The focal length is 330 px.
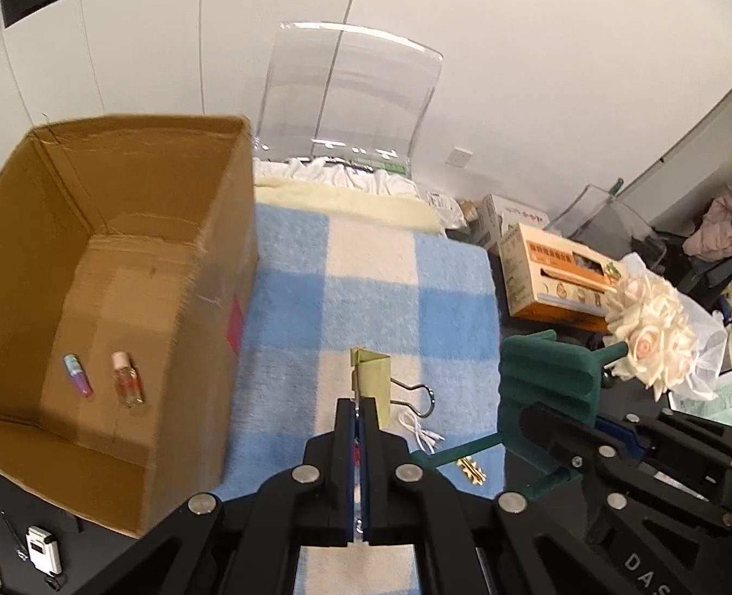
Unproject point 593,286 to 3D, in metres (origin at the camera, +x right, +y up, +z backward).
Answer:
(0.406, 0.027, -0.494)

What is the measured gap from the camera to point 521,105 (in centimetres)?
95.4

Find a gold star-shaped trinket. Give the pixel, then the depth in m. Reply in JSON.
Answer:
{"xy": [469, 466], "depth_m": 0.375}

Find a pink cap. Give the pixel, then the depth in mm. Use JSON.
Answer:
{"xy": [122, 360], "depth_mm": 290}

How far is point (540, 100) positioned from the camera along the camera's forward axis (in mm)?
920

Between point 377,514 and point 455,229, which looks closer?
point 377,514

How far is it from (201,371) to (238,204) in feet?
0.417

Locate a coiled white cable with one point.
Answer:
[421, 431]

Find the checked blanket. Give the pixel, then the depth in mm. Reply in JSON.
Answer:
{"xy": [363, 288], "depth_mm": 438}

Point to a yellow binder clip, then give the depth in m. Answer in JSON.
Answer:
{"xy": [371, 378], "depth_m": 0.125}

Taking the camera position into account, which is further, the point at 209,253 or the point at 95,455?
the point at 95,455

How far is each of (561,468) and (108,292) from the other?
0.479m

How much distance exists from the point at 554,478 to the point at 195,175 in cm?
36.9

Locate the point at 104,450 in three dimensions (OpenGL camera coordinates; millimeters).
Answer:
(-296, -167, -258)

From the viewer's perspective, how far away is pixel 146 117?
212mm

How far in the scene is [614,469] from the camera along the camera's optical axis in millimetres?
81

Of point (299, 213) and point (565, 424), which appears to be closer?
point (565, 424)

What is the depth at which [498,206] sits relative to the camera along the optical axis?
4.495 ft

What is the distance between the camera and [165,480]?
136mm

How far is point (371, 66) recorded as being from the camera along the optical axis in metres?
0.856

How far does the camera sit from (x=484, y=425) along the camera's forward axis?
405mm

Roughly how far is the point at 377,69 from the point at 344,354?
0.916 metres
